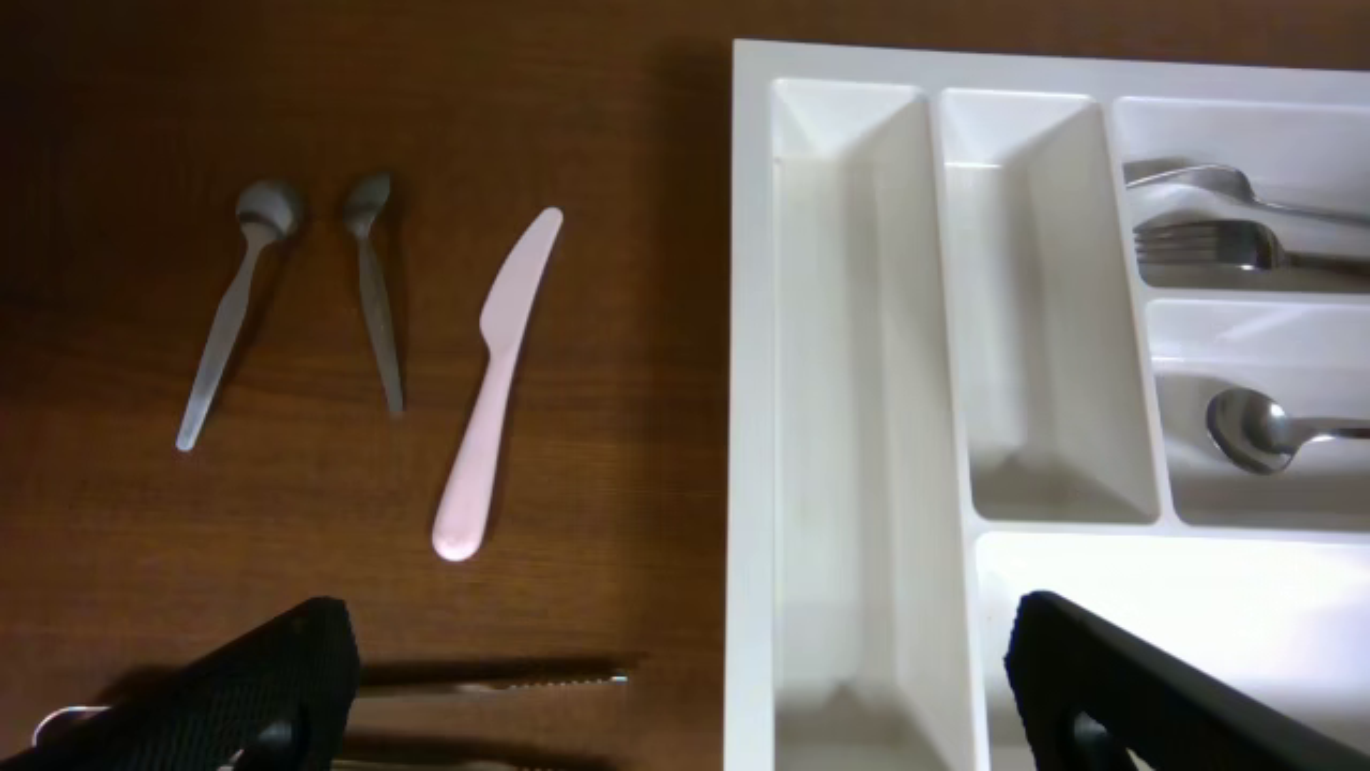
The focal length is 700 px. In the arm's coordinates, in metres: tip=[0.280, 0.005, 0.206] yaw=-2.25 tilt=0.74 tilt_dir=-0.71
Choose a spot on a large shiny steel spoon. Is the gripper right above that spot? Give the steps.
Large shiny steel spoon: at (1257, 435)
Spot straight below the gripper: (666, 603)
Offset right in the picture ≈ 0.277 m
Offset up in the picture ≈ 0.077 m
Picture right, in the arm's axes = (cos(yaw), sin(yaw)) = (cos(-2.25), sin(-2.25)) = (-0.628, -0.778)
Picture up, in the arm's axes = (-sin(yaw), cos(yaw)) = (0.778, -0.628)
Move = offset right × picture right + offset up × picture up = 0.277 × (-0.628, -0.778) + 0.077 × (0.778, -0.628) = (-0.114, -0.264) m
Goal = tip + move = (0.280, 0.005) + (-0.114, -0.264) = (0.166, -0.259) m
Distance to move = √((-0.114)² + (-0.264)²) = 0.288 m
Lined up (within 0.02 m)? 0.288 ≥ 0.02, so no
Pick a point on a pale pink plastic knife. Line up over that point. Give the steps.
Pale pink plastic knife: at (463, 510)
Spot straight below the gripper: (666, 603)
Offset right in the picture ≈ -0.090 m
Offset up in the picture ≈ 0.038 m
Picture right, in the arm's axes = (cos(yaw), sin(yaw)) = (cos(-2.25), sin(-2.25)) = (-0.628, -0.778)
Picture up, in the arm's axes = (-sin(yaw), cos(yaw)) = (0.778, -0.628)
Move = offset right × picture right + offset up × picture up = -0.090 × (-0.628, -0.778) + 0.038 × (0.778, -0.628) = (0.086, 0.046) m
Goal = tip + move = (0.280, 0.005) + (0.086, 0.046) = (0.366, 0.051) m
Distance to move = √(0.086² + 0.046²) = 0.098 m
Lined up before the move (within 0.02 m)? 0.098 ≥ 0.02, so no
